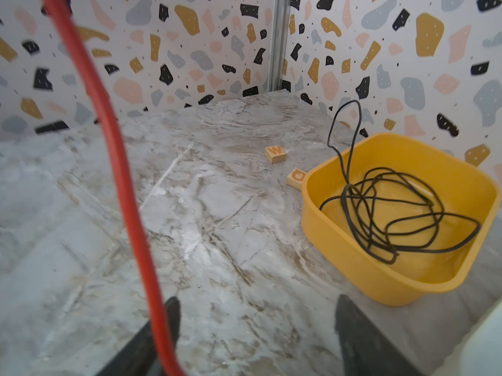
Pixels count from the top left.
Operator: From the camera's view, to reach the yellow tub at (422, 273), which way must the small wooden block at (276, 154) travel horizontally?
Robot: right
Operator: If the robot picked up the small wooden block at (276, 154) and set it down at the yellow tub at (422, 273), would the object move farther from the camera or closer to the camera?
Robot: closer
Operator: If the robot picked up the yellow tub at (422, 273), which way would it have to carry it in the image to reach the small wooden block at (276, 154), down or up?
Robot: up
